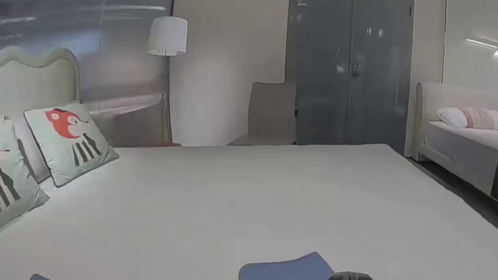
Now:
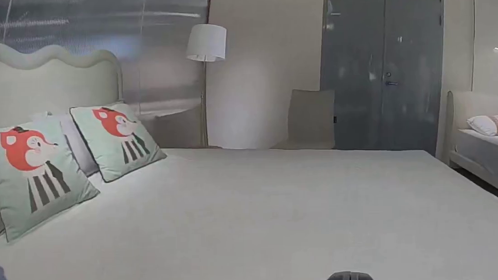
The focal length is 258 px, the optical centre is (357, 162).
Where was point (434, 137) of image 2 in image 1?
[403, 130]
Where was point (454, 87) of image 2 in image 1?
[424, 79]
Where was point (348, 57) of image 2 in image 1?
[314, 49]
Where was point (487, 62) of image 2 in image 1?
[458, 53]
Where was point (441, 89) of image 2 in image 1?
[410, 81]
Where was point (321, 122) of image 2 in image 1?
[284, 116]
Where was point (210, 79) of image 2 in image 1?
[173, 74]
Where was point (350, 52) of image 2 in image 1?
[316, 44]
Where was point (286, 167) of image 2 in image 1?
[233, 166]
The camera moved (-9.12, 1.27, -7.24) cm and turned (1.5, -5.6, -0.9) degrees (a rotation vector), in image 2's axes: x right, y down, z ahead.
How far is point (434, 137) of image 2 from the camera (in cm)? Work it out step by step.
Match in image 1: (403, 130)
Lens distortion: small
Without the rotation = (403, 130) rotated by (-1.5, 5.6, 0.9) degrees = (430, 137)
Shift in x = 430 - 434 = -4 px, too small to triangulate
Depth ~ 311.5 cm
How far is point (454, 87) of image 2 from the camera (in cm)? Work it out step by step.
Match in image 1: (424, 79)
Lens distortion: too large to triangulate
Depth ~ 297.1 cm
